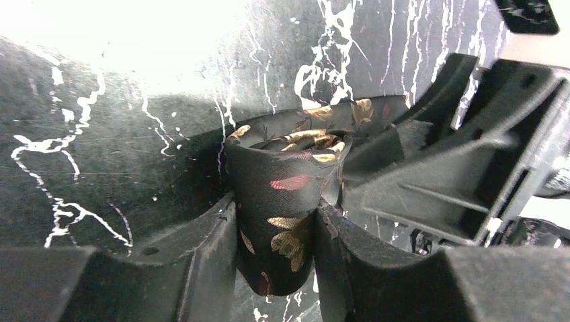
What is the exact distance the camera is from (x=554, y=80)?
0.427 ft

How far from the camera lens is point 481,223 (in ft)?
0.533

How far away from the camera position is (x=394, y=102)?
25.3 centimetres

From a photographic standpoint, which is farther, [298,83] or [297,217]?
[298,83]

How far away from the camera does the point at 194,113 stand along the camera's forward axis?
0.492 feet

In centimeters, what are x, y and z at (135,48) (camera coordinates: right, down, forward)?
(-6.3, -5.0, 12.5)

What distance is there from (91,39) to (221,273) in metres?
0.105

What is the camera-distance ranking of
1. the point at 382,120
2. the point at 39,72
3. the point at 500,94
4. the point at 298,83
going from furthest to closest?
the point at 382,120 → the point at 298,83 → the point at 500,94 → the point at 39,72

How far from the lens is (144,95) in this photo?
13.3 cm

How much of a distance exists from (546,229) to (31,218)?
487 millimetres

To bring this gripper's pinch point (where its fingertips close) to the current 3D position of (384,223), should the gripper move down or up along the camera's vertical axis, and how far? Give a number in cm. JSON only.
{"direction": "down", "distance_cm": 4.9}

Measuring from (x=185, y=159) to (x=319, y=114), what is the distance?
93mm

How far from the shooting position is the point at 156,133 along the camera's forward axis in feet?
0.462

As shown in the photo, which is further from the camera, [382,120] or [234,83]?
[382,120]

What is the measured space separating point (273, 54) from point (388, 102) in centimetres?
12.4

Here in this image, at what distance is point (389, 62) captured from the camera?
0.247 m

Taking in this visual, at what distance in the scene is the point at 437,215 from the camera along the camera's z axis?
17.5 cm

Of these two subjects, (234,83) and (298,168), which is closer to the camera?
(298,168)

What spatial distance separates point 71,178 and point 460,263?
5.60 inches

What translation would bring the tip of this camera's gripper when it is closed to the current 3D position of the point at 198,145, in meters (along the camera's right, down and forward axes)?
(-0.041, -0.027, 0.007)

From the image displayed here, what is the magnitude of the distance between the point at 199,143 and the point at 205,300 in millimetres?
99

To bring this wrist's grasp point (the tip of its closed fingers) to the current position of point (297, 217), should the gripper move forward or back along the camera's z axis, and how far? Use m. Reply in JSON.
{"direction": "back", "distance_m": 0.032}

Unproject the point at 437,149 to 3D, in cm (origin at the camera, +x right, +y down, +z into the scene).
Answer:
(8.8, -0.8, 16.1)

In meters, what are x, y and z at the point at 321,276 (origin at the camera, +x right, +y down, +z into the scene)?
(0.014, 0.038, 0.099)

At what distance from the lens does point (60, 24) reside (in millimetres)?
108

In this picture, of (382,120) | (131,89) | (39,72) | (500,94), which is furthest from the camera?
(382,120)

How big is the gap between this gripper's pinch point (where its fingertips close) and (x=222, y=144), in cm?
4.5
